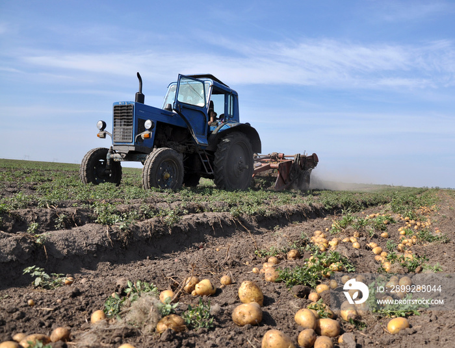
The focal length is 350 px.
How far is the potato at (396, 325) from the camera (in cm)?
265.0
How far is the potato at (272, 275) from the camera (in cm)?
349.4
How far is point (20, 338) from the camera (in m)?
2.307
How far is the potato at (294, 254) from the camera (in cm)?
427.7
